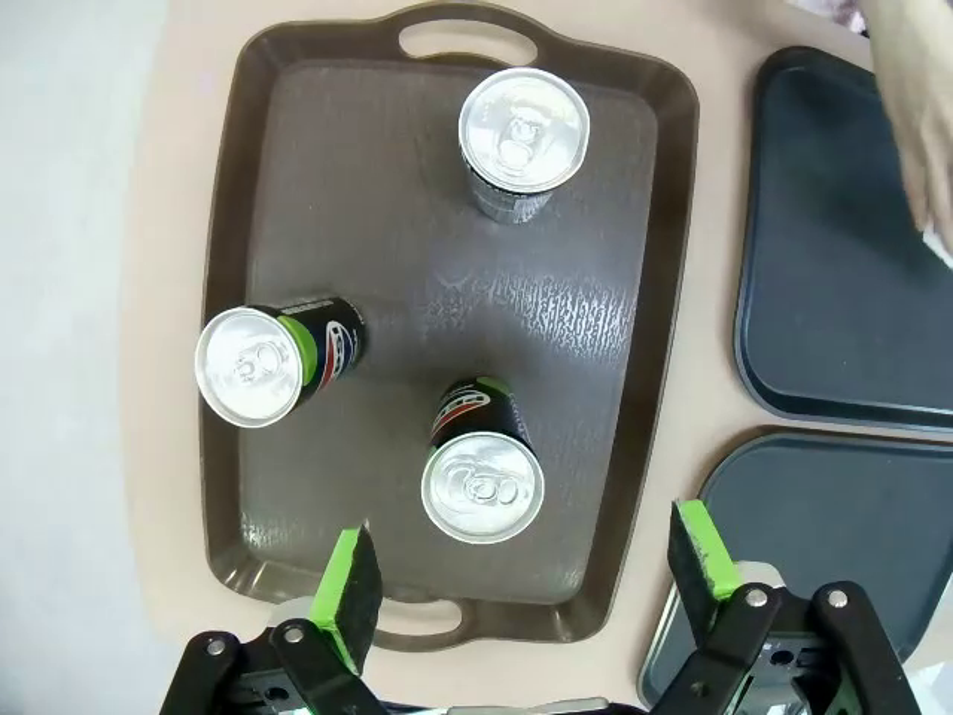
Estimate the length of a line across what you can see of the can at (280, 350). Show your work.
True size ≈ 4.5 cm
Opposite edges: (276, 307), (286, 412)
Size in the image = √((286 - 276)² + (412 - 307)²) = 105 px
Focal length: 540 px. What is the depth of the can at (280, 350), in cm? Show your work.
Distance from the camera = focal length · true size / size in the image = 540 · 4.5 / 105 = 23.1 cm
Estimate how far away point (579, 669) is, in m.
0.391
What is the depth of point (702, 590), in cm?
10.5
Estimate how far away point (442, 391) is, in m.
0.335
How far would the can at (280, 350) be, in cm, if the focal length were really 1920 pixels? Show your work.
Distance from the camera = focal length · true size / size in the image = 1920 · 4.5 / 105 = 82.3 cm
